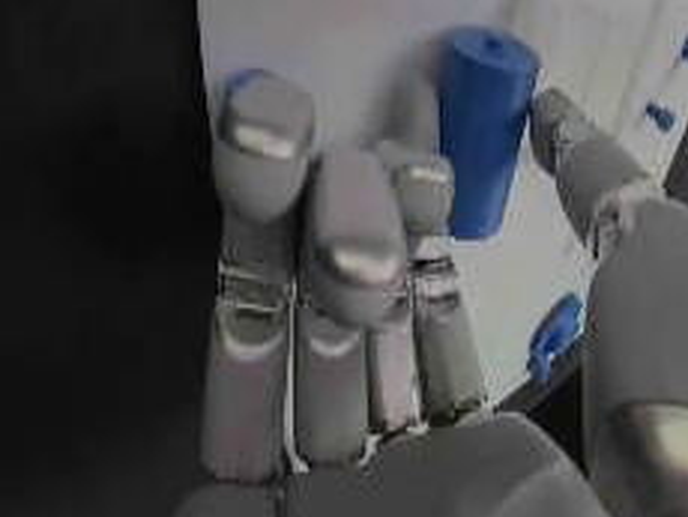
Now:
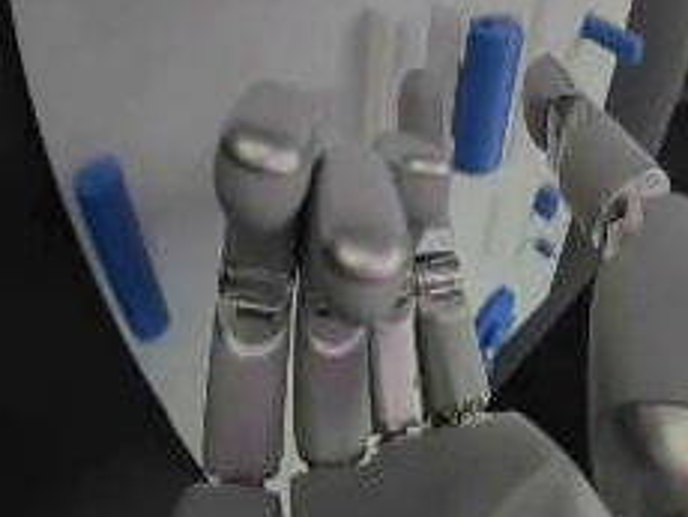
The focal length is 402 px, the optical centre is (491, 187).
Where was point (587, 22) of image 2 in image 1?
out of view
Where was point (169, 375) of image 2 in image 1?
hidden
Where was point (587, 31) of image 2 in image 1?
out of view
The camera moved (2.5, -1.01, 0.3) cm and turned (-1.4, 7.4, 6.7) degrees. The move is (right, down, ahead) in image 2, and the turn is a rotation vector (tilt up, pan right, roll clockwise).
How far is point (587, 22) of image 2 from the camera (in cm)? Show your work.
Same point in image 1: out of view, so can't triangulate
Depth ≈ 26.1 cm
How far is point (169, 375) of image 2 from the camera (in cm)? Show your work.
Same point in image 1: hidden, so can't triangulate
Depth ≈ 12.2 cm
